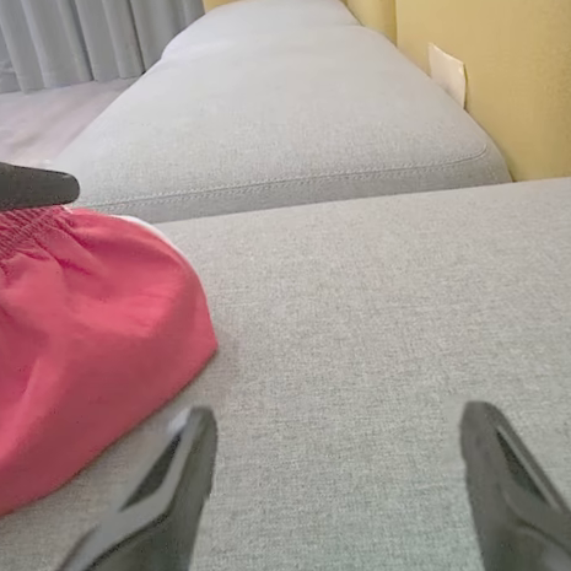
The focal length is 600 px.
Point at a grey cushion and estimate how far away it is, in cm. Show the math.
Pixel: (303, 119)
Endpoints: (72, 144), (452, 100)
Apparent size = √((452 − 72)² + (144 − 100)²) = 383 px
Physical size ≈ 48.6 cm
Depth = focal length × physical size / apparent size = 600 × 48.6 / 383 = 76.1 cm
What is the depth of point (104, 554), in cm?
7.7
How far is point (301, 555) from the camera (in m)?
0.187
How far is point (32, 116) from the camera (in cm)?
284.5
